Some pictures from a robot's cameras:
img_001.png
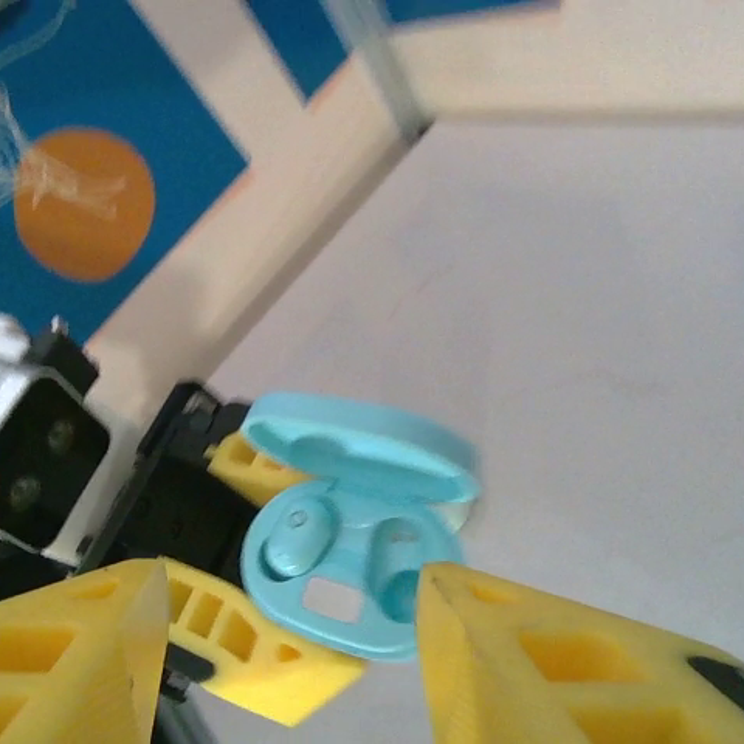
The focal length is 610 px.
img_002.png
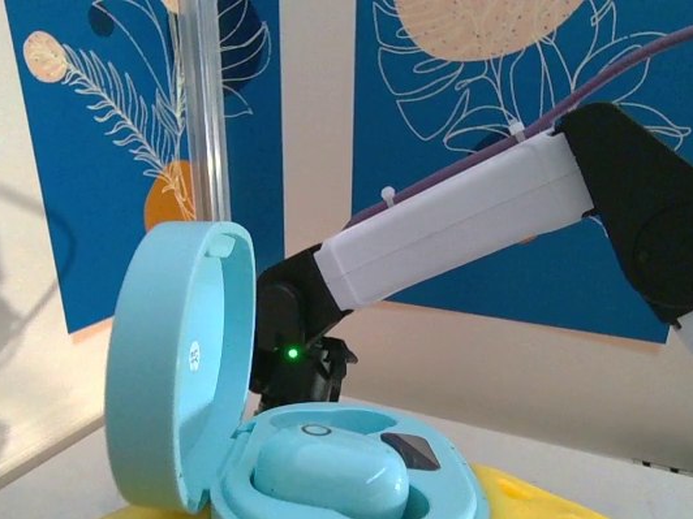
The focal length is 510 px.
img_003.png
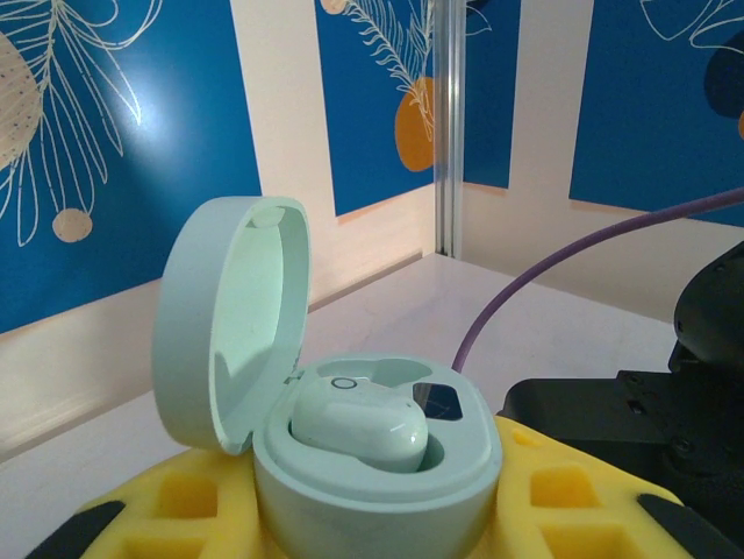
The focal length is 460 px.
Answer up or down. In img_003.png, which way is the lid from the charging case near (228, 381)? Up
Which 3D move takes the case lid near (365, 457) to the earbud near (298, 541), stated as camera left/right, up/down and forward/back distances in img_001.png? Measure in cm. Left 1.8 cm, then down 2.0 cm, then back 0.7 cm
